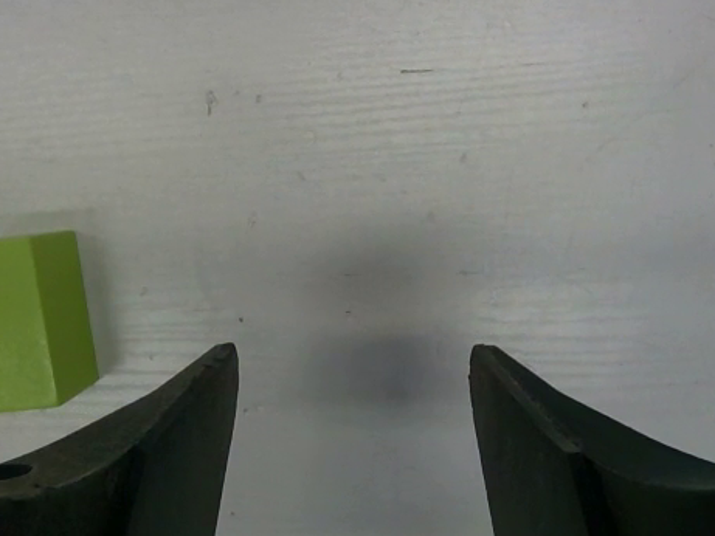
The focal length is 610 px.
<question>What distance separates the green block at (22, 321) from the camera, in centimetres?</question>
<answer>The camera is 16.8 centimetres from the green block at (22, 321).</answer>
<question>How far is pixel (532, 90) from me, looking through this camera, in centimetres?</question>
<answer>Estimated at 17.9 centimetres.</answer>
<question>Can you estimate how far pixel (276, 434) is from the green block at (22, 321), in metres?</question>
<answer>roughly 0.082 metres</answer>
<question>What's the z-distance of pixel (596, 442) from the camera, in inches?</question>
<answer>3.4 inches.</answer>
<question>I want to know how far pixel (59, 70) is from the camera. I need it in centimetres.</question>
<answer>About 18.2 centimetres from the camera.</answer>
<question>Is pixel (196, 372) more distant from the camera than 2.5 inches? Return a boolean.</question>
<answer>True</answer>
